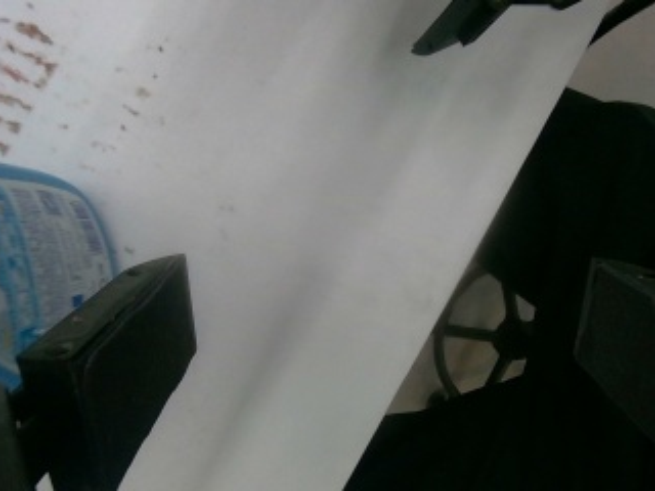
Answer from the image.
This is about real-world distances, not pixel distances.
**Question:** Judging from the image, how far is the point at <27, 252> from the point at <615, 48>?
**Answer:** approx. 45 inches

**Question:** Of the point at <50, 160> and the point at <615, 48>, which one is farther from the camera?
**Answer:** the point at <615, 48>

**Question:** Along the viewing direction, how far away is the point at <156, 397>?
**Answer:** approx. 3 inches

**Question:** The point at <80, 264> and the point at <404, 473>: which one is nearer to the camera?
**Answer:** the point at <80, 264>

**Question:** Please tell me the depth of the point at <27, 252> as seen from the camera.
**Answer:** approx. 6 inches

